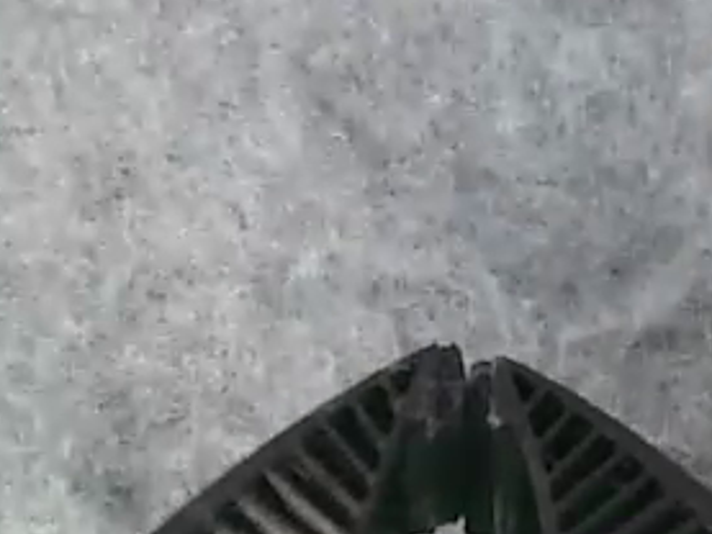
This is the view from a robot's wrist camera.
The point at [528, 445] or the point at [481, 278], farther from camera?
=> the point at [481, 278]
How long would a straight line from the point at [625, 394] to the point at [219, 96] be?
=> about 2.5 inches
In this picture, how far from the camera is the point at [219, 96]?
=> about 6.1 inches
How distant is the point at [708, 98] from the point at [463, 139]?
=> about 1.2 inches
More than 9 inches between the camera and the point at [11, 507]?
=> nope
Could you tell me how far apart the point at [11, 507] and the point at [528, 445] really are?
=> about 2.9 inches
